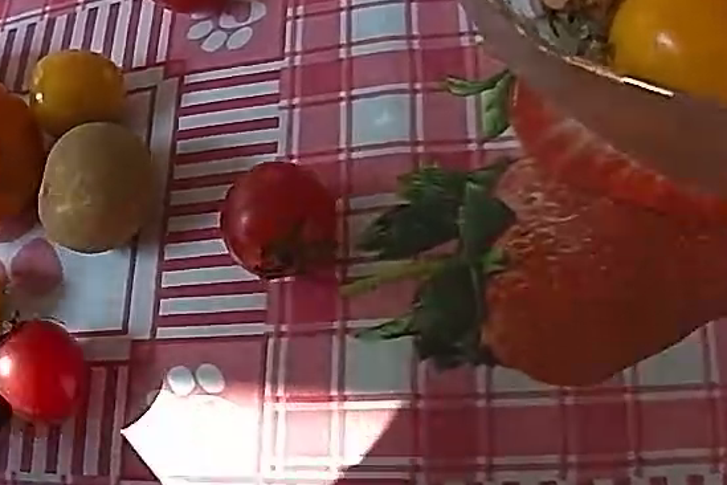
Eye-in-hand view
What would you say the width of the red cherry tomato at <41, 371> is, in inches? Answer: 0.8
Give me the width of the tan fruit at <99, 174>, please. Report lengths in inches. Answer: 0.9
